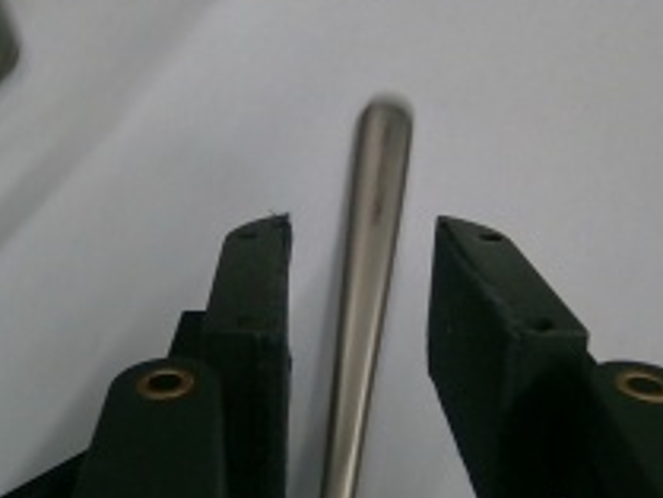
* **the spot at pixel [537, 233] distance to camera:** 16.5 cm
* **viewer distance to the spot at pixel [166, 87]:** 17.2 cm
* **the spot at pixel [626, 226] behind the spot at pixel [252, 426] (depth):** 9.1 cm
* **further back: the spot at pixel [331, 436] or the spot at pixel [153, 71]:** the spot at pixel [153, 71]
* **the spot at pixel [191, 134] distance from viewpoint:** 16.7 cm
